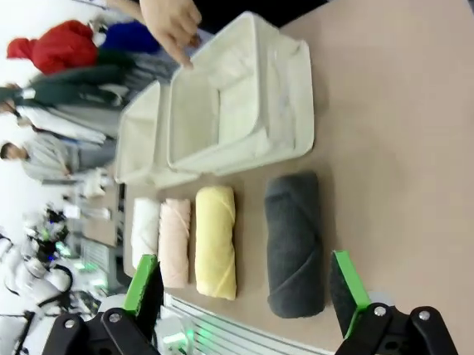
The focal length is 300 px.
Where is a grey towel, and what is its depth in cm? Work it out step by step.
Pixel: (293, 195)
Edges: (292, 175), (297, 317)
Span in pixels = sqrt((297 - 292)**2 + (317 - 175)**2) = 142 px
Actual span ~ 20.3 cm
Depth = focal length * actual span / span in pixels = 300 * 20.3 / 142 = 42.9 cm
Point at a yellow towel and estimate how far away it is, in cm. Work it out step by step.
Pixel: (215, 203)
Edges: (214, 186), (216, 297)
Span in pixels = sqrt((216 - 214)**2 + (297 - 186)**2) = 111 px
Actual span ~ 21.2 cm
Depth = focal length * actual span / span in pixels = 300 * 21.2 / 111 = 57.3 cm
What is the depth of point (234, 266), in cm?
57.3
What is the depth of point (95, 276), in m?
1.834
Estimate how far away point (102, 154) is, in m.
2.738
